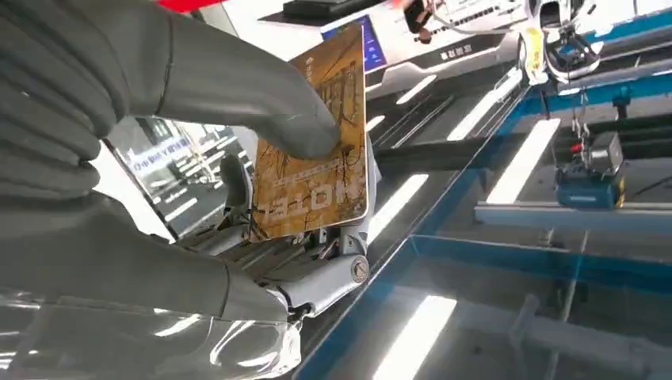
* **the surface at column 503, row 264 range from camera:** 6.8 feet
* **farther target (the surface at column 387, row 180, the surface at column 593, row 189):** the surface at column 387, row 180
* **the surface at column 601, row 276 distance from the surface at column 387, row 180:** 8.6 feet
